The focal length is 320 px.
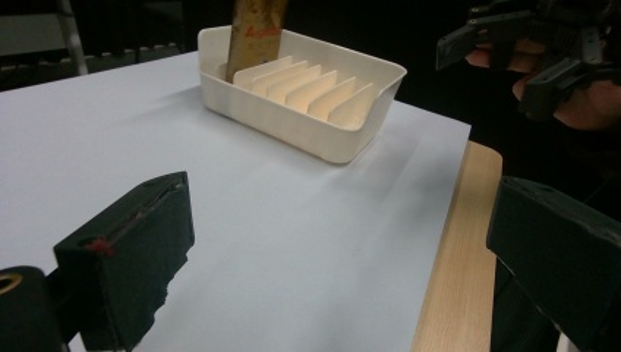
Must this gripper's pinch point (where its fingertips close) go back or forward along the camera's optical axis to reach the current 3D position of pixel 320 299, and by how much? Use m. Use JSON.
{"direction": "forward", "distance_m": 0.107}

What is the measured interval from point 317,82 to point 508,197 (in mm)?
335

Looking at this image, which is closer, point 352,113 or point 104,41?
point 352,113

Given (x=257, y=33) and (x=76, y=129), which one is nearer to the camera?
(x=76, y=129)

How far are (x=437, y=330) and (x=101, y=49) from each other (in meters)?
2.593

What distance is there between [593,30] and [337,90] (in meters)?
0.230

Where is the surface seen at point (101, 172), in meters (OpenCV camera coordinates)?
(-0.190, -0.004, 0.287)

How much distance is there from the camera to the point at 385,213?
0.307 metres

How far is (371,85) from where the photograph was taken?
0.410 meters

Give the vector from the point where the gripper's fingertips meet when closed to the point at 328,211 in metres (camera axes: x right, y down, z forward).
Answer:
(0.007, 0.026, 0.182)

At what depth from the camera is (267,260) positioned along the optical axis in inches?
9.45

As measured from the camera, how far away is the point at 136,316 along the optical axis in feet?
0.224

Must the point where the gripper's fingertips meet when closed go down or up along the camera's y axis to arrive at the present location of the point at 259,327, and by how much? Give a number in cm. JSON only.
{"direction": "down", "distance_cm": 8.7}

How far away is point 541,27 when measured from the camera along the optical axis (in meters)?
0.257

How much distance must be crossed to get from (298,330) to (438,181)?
248mm

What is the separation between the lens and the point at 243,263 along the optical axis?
0.235 meters

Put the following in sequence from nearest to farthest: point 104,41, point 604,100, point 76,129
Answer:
point 604,100 → point 76,129 → point 104,41

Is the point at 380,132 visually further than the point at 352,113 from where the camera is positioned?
Yes

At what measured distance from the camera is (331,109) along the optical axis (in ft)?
1.194

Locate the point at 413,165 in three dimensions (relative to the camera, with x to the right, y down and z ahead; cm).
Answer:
(12.7, -1.4, 39.1)

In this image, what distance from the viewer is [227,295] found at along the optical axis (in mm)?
211

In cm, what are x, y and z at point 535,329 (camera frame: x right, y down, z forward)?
(18.2, 12.4, 25.6)

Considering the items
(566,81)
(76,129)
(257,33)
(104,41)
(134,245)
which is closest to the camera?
(134,245)

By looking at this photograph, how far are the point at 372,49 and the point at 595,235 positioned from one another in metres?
0.791

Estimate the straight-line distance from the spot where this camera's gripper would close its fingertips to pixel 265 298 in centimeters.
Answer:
13.2

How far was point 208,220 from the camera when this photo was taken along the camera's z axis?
26.3 cm

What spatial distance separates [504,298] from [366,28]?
2.173ft
